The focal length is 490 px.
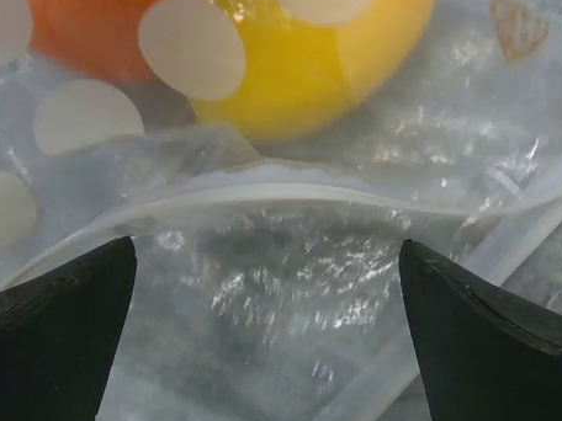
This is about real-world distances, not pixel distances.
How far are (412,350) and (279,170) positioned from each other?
8.0 cm

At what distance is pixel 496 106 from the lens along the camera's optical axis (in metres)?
0.166

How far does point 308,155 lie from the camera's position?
181 mm

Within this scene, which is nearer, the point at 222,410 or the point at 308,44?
the point at 308,44

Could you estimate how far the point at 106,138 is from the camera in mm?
191

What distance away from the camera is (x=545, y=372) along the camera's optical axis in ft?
0.223

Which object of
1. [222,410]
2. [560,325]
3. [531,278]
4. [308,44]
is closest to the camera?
[560,325]

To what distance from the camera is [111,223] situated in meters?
0.195

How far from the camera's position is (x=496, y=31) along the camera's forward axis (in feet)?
0.546

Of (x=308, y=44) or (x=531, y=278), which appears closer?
(x=308, y=44)

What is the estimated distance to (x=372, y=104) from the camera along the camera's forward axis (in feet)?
0.576

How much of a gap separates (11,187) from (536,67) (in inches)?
8.41

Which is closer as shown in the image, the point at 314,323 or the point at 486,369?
the point at 486,369

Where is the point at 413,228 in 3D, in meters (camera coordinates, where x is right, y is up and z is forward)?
(0.047, -0.006, 0.172)

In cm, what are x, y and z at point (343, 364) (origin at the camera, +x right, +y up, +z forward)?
(2.3, -5.6, 17.7)

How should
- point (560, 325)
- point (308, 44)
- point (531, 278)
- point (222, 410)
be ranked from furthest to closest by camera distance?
point (222, 410)
point (531, 278)
point (308, 44)
point (560, 325)

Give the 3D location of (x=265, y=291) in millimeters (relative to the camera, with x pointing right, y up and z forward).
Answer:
(-6, -30, 184)

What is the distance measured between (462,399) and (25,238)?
185 millimetres

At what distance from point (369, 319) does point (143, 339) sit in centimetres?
9.0

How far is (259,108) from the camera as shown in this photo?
5.54 inches

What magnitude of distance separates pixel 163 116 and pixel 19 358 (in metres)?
0.115

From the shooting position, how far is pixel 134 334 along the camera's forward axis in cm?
19.6
